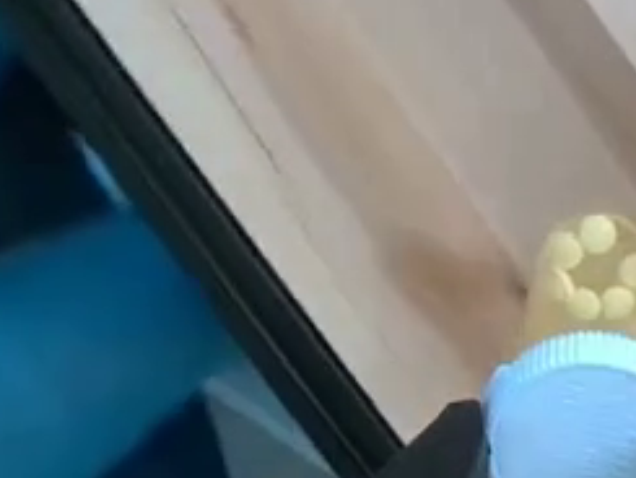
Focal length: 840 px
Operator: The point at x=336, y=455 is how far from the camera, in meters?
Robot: ~0.205 m
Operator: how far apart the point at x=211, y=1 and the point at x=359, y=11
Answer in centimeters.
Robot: ~3.6 cm
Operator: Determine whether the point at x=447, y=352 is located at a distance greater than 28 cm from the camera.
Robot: no
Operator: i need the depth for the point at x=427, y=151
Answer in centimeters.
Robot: ~17.5 cm
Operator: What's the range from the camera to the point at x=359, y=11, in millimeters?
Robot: ~176 mm
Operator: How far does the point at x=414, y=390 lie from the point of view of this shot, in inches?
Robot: ~7.6 in
